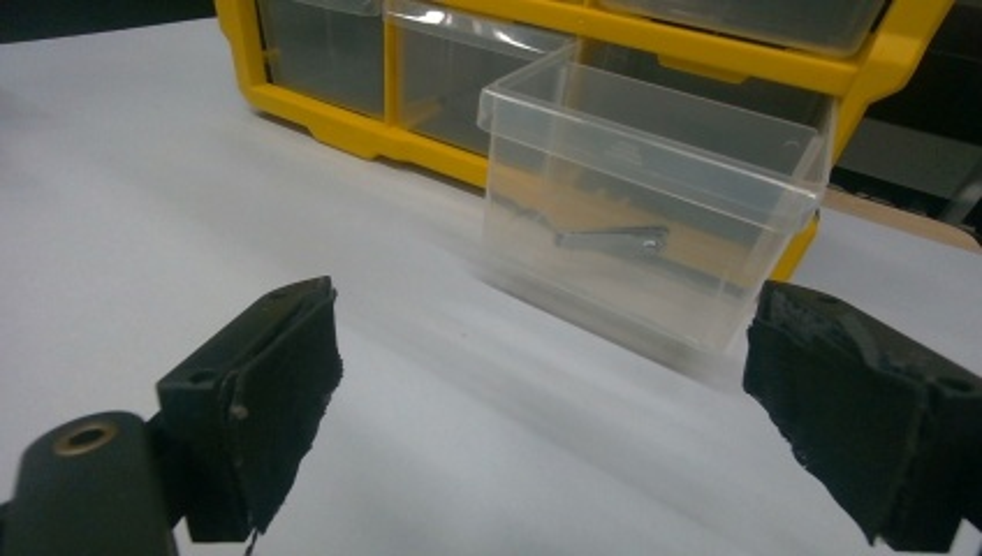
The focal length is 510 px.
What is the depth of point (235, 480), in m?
0.07
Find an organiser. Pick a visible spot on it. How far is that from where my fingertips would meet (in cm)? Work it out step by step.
Where the fingertips would meet: at (529, 306), depth: about 11.2 cm
Organiser: at (656, 188), depth: about 17.0 cm
Ahead = object depth - fingertip depth = 17.0 - 11.2 = 5.8 cm
Right of the fingertips: about 4.7 cm
Down from the fingertips: about -3.6 cm
Straight-line distance = sqrt(ahead^2 + right^2 + down^2) = sqrt(5.8^2 + 4.7^2 + (-3.6)^2) = 8.3 cm
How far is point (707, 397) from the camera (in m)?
0.21
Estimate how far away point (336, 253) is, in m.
0.27
